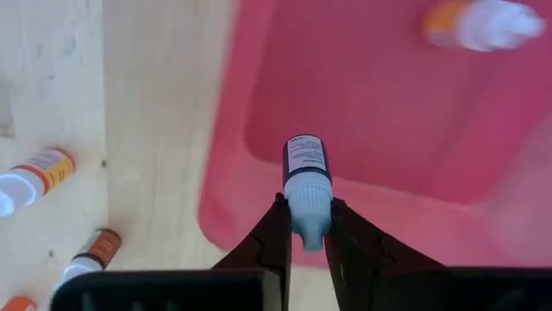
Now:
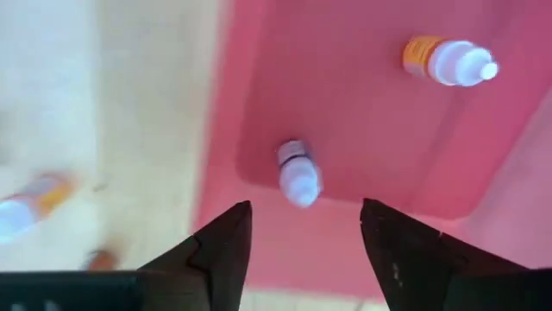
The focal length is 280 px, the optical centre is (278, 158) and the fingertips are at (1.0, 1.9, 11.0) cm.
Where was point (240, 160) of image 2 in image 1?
[247, 132]
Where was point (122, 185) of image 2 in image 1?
[128, 161]
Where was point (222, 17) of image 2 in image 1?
out of view
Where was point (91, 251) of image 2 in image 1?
[96, 229]
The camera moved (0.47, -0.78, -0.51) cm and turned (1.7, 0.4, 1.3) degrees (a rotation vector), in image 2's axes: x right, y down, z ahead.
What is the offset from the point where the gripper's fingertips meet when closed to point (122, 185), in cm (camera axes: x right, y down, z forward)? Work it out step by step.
Match in image 1: (128, 161)
Lens distortion: small
Without the rotation = (128, 161) rotated by (-1.7, -0.4, -1.3) degrees = (126, 173)
Shift in y = 173 - 185 = -12 px
Pixels from centre = 173 - 158 = 15 px
Depth = (focal length · move down - pixels from centre · move ahead) / shift = (280 · (-0.78) - 15 · (-0.51)) / (-12) = (-218.4 - (-7.65)) / (-12) = -210.75 / (-12) = 17.6 cm
Right of the camera = (x - centre x) · depth / focal length = (122 - 278) · 17.6 / 280 = -9.8 cm
Down from the camera = (y - centre y) · depth / focal length = (185 - 158) · 17.6 / 280 = 1.7 cm
Offset = (right, down, depth) - fingertips = (-9.8, 1.7, 17.6) - (1.0, 1.9, 11.0) = (-10.8, -0.2, 6.6) cm
If I closed now, would that point be between the fingertips? no
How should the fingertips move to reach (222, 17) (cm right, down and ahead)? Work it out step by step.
Match in image 1: out of view, so can't triangulate
Estimated depth ≈ 13.3 cm
Right of the camera = (x - centre x) · depth / focal length = (222 - 278) · 13.3 / 280 = -2.7 cm
Down from the camera = (y - centre y) · depth / focal length = (17 - 158) · 13.3 / 280 = -6.7 cm
Offset = (right, down, depth) - fingertips = (-2.7, -6.7, 13.3) - (1.0, 1.9, 11.0) = (-3.7, -8.6, 2.3) cm
If I closed now, would that point be between the fingertips? no
